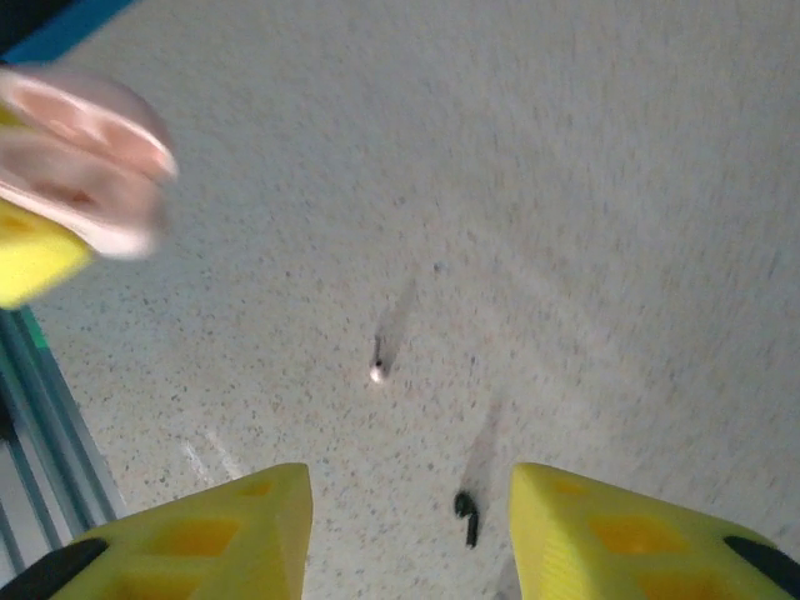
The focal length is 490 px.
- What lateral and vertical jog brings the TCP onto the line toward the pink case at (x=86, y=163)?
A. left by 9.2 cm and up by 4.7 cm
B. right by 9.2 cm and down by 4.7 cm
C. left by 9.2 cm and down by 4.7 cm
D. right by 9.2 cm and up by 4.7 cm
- A. left by 9.2 cm and up by 4.7 cm
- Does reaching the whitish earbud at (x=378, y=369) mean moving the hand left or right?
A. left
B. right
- A. left
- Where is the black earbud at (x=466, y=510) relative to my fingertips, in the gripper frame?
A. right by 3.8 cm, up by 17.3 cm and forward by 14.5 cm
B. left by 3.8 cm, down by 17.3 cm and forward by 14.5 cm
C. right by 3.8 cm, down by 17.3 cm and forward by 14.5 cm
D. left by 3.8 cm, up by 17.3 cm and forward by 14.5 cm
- C. right by 3.8 cm, down by 17.3 cm and forward by 14.5 cm
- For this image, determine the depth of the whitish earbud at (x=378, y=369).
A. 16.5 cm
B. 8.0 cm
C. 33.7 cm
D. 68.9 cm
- C. 33.7 cm
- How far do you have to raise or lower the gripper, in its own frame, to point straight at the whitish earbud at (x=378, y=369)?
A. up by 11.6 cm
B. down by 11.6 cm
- B. down by 11.6 cm
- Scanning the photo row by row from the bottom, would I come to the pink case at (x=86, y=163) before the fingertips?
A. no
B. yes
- A. no
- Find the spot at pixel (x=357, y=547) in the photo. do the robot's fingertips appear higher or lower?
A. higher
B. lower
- A. higher
